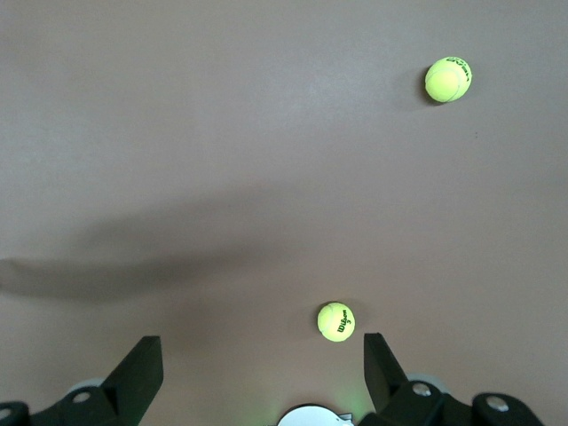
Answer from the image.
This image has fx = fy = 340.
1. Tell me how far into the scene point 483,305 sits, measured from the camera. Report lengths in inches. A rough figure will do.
26 inches
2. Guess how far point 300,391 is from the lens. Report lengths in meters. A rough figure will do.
0.71 meters
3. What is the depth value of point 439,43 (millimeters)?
556 millimeters
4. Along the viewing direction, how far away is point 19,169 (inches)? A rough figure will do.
23 inches
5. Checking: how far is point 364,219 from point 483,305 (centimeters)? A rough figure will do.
30 centimeters
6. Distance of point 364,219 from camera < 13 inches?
No
